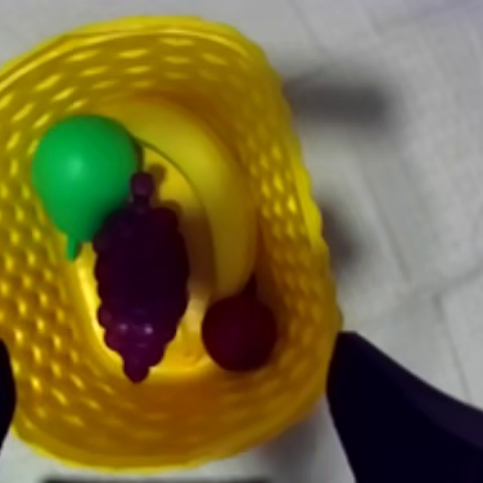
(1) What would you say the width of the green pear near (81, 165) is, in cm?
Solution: roughly 6.6 centimetres
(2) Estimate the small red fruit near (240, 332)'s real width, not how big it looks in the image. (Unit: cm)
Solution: roughly 4.4 centimetres
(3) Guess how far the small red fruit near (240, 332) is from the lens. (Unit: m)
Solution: roughly 0.283 metres
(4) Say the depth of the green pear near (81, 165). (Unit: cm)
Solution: roughly 26.8 centimetres
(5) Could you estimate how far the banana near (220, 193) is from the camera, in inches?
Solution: roughly 11.2 inches
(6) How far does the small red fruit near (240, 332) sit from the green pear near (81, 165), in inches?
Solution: roughly 5.1 inches
